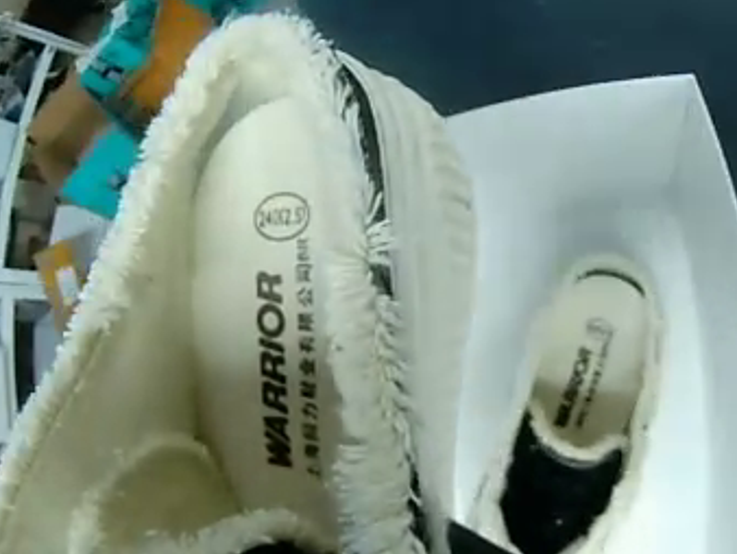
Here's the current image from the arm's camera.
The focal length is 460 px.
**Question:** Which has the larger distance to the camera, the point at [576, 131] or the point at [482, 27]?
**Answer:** The point at [482, 27].

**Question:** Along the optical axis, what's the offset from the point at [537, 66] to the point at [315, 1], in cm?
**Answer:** 14.7 cm.

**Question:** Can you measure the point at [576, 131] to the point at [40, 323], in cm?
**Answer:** 221.3 cm.

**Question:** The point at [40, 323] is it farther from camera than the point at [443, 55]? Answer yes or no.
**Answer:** Yes.

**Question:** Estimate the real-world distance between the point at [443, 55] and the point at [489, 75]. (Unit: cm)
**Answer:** 5.0 cm.

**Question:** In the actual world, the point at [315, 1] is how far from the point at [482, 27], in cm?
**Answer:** 22.3 cm.

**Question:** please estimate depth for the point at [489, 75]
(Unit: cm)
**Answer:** 34.3 cm.

